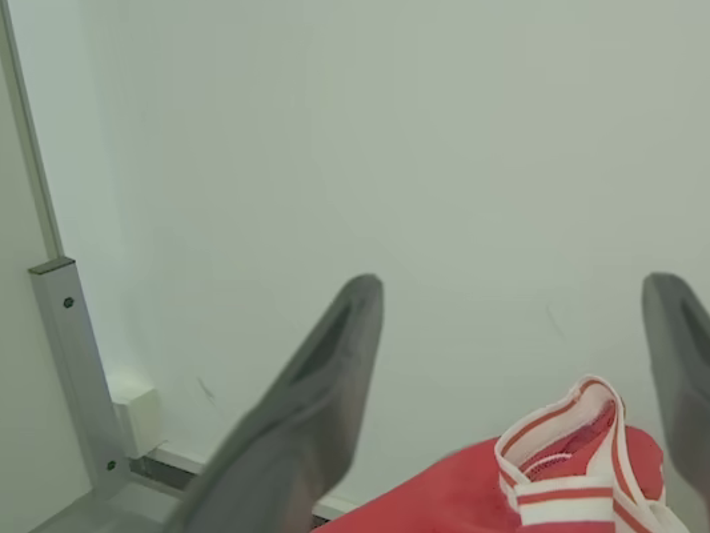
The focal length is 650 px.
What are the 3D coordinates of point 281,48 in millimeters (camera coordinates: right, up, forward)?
(-68, 211, 660)

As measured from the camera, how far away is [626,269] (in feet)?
1.717

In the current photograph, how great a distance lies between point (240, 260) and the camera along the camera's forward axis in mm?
776

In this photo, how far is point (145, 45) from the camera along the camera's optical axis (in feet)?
2.498

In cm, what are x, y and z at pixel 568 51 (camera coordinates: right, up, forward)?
(17.0, 17.5, 50.5)

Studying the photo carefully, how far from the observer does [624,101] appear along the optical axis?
0.489 metres

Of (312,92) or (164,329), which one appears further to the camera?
(164,329)

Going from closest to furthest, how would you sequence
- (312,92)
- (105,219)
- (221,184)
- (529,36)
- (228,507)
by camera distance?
(228,507) → (529,36) → (312,92) → (221,184) → (105,219)

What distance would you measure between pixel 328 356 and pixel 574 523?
16.3cm

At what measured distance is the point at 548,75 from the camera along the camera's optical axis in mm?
520

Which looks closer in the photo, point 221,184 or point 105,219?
point 221,184

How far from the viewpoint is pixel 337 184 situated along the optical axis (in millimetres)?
669

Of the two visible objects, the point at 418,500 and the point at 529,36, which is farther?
the point at 529,36

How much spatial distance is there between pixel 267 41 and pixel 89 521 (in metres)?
0.618

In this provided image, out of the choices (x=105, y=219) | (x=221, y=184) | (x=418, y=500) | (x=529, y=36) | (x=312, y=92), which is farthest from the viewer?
(x=105, y=219)

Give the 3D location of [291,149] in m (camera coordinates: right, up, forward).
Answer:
(-0.062, 0.118, 0.691)

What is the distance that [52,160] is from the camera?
789 mm

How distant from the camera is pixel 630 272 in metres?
0.520

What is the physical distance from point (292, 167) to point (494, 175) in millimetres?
224

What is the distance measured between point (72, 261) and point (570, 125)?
1.886 feet

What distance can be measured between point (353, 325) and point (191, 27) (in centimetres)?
68.4

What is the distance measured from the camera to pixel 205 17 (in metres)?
0.702

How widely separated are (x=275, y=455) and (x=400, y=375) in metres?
0.624
